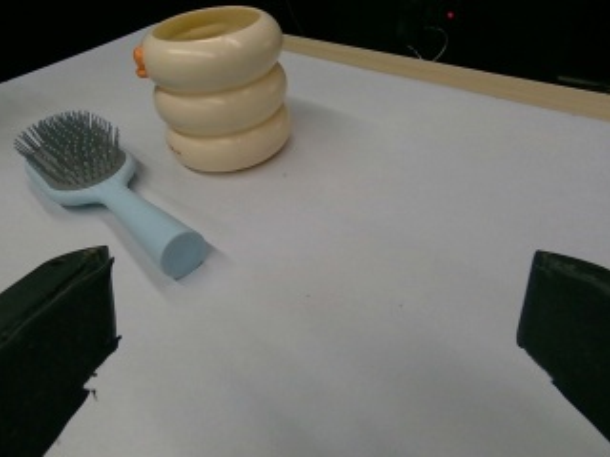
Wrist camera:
If this photo were printed across a two-page spread, which page would the hairbrush be on, left or right?
left
Assuming grippers parked at each side edge of the image and the closer one picks things up, will the right gripper pick up the hairbrush?
no
